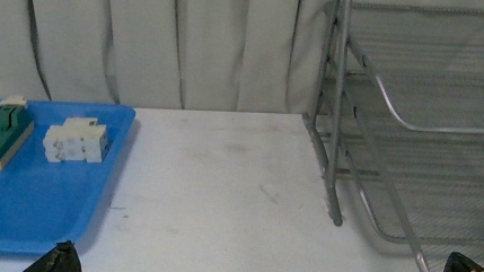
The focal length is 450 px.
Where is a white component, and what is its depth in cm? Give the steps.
Position in the image: (79, 140)
Opposite edges: (43, 139), (107, 139)
Size in pixels = 107 - 43 = 64 px
Physical size ≈ 8.4 cm
Depth = focal length * physical size / size in pixels = 450 * 8.4 / 64 = 59.1 cm
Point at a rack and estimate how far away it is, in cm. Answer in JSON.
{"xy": [399, 121], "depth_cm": 38.8}
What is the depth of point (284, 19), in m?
0.652
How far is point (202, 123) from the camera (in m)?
0.712
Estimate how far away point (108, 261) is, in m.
0.456
